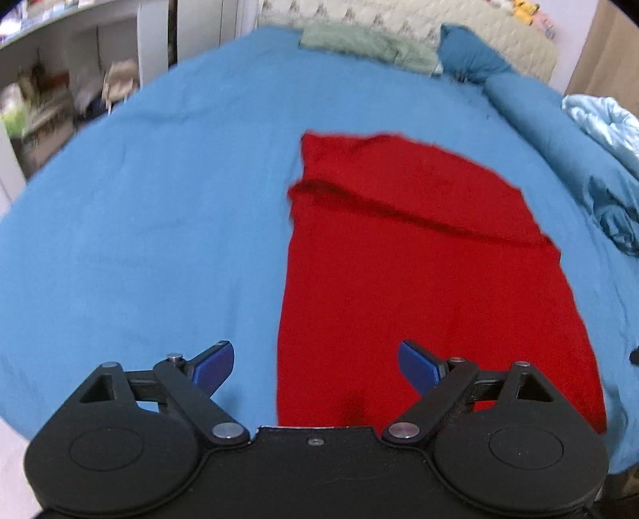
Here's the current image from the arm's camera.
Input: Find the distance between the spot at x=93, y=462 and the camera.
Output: 0.039 metres
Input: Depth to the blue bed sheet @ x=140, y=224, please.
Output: 0.296 metres
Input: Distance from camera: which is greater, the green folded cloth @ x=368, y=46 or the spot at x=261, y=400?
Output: The green folded cloth @ x=368, y=46
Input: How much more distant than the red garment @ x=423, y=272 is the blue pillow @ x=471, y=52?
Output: 0.741 metres
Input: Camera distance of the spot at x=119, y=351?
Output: 0.212 metres
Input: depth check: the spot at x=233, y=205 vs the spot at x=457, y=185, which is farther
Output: The spot at x=457, y=185
